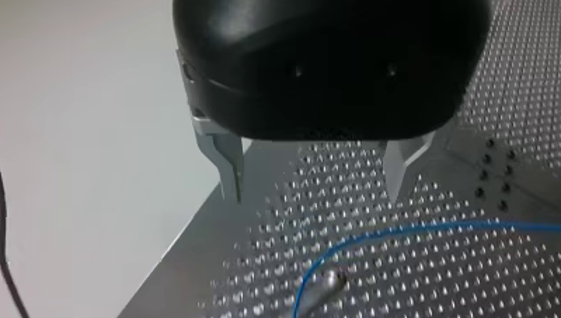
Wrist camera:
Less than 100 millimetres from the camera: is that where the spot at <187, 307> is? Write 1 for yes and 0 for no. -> 0
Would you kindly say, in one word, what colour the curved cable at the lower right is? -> Blue
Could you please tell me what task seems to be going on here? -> A gripper with open fingers is hovering over a dotted metal surface, perhaps about to handle a cable.
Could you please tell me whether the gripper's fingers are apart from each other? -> Yes, they are apart.
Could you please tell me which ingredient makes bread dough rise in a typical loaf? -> Yeast
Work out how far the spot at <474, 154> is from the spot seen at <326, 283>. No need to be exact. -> 279 millimetres
